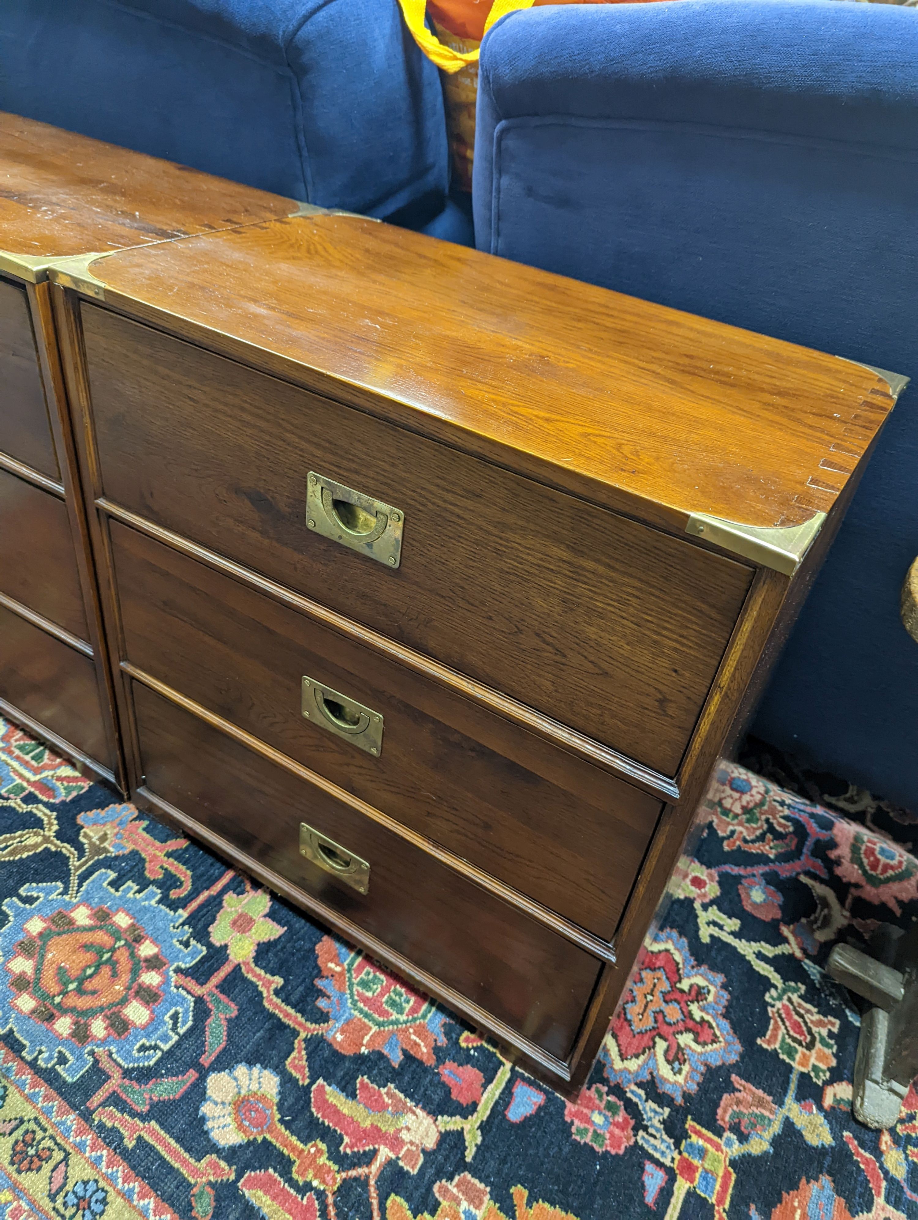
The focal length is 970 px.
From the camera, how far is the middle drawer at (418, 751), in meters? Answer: 0.912 m
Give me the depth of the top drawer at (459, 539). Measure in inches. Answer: 30.7 in
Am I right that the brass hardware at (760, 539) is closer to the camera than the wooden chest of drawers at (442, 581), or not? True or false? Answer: True
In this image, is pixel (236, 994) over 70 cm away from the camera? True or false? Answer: True
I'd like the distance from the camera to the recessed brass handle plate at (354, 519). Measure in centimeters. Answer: 84.9 cm
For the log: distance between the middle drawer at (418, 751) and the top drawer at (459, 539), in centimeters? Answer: 23.3 cm
